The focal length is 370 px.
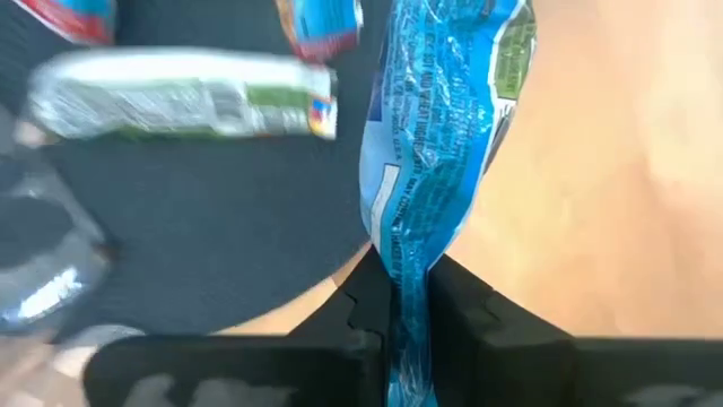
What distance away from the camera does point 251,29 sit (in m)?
0.17

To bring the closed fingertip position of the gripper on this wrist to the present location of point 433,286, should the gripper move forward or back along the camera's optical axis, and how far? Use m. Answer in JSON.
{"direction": "back", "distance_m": 0.029}

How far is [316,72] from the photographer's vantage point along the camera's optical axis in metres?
0.17

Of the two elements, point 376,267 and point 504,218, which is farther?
point 504,218

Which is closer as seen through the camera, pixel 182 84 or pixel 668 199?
pixel 182 84

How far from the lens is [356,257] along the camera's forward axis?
0.21 meters

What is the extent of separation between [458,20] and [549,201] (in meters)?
0.17

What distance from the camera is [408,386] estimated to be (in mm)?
80

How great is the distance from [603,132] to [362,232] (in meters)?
0.15

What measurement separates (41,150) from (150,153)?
51mm

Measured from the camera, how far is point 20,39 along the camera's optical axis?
16.6 cm

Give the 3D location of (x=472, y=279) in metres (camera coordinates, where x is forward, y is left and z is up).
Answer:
(0.078, -0.024, -0.016)

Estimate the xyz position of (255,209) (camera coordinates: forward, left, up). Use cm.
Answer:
(19.4, 5.5, -0.3)

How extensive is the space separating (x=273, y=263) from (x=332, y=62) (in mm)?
110

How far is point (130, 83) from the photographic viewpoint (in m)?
0.15

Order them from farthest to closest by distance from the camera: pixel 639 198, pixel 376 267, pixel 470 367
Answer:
pixel 639 198 > pixel 376 267 > pixel 470 367

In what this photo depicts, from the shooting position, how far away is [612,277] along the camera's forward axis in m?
0.23

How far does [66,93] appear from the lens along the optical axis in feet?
0.50

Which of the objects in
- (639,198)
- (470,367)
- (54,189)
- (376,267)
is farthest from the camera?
(639,198)

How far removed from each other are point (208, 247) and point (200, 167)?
4.3 centimetres

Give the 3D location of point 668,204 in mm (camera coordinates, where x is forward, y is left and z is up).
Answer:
(219, -186, 0)

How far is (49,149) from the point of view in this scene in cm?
17.8

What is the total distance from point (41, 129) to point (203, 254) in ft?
0.29

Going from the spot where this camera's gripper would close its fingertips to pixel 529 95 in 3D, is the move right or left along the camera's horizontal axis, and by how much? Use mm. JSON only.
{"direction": "right", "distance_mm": 82}

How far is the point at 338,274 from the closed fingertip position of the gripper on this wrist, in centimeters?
10.5

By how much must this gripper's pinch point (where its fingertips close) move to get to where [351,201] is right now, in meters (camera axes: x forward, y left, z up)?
(0.089, 0.015, 0.019)

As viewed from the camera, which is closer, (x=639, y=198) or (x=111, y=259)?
(x=111, y=259)
